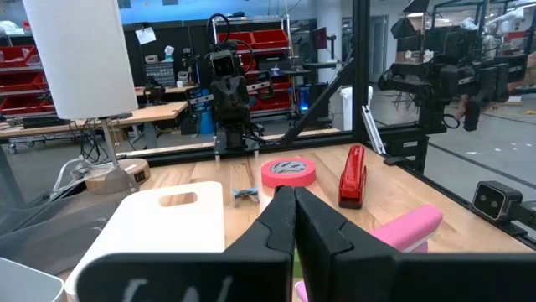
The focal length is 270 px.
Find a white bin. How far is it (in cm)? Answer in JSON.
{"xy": [28, 285], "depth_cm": 25.4}
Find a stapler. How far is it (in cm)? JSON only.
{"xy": [354, 173], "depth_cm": 48.7}
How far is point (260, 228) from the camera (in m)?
0.070
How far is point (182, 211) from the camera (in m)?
0.422
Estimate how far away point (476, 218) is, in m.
0.402
